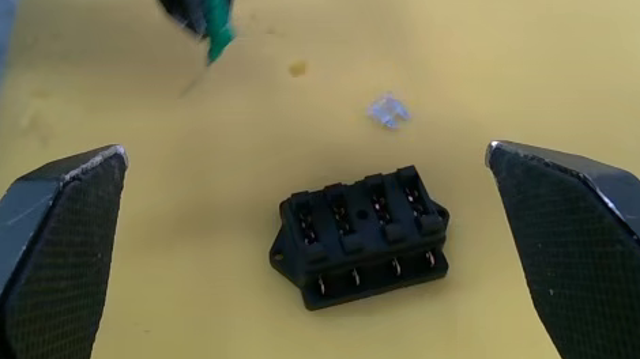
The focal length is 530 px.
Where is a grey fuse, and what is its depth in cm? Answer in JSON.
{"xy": [388, 110], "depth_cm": 29.3}
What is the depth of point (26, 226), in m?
0.067
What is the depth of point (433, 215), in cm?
22.4
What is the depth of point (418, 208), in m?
0.233
